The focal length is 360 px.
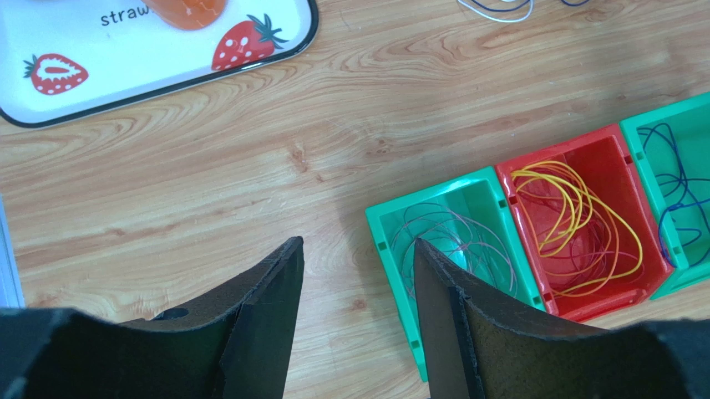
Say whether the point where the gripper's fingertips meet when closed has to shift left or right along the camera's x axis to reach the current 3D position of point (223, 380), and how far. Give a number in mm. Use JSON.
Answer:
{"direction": "left", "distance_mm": 23}

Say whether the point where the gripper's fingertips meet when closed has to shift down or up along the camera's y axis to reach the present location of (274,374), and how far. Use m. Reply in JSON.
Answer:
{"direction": "down", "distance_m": 0.029}

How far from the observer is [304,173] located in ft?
1.289

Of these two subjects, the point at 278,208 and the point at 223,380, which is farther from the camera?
the point at 278,208

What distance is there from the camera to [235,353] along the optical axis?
0.069 metres

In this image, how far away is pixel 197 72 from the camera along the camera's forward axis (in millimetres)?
393

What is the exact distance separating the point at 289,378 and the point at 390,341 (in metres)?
0.115

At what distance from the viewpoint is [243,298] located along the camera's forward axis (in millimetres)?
84

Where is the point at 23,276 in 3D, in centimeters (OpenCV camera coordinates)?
(-36.3, 8.0, 38.3)

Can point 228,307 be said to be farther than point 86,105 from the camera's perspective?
No

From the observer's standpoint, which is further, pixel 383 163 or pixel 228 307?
pixel 383 163

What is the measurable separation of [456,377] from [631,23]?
49.6 centimetres

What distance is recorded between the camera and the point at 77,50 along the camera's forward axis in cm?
39.3

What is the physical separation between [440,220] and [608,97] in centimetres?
23.7

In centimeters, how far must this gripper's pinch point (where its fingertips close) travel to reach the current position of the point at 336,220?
24.3

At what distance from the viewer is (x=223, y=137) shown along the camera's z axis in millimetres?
394

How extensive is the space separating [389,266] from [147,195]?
276mm

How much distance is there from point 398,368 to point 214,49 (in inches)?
15.78

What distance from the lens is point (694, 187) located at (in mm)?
388

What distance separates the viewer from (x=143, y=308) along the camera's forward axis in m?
0.383

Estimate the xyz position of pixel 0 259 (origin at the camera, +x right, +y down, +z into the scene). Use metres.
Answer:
(-0.386, 0.061, 0.384)

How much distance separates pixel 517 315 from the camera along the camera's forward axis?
7.4 cm

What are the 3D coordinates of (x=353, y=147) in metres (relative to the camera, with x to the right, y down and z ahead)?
(-0.007, -0.060, 0.395)

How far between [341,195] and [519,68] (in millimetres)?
245

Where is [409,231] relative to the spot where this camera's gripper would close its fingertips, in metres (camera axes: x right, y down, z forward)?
(0.054, 0.012, 0.238)
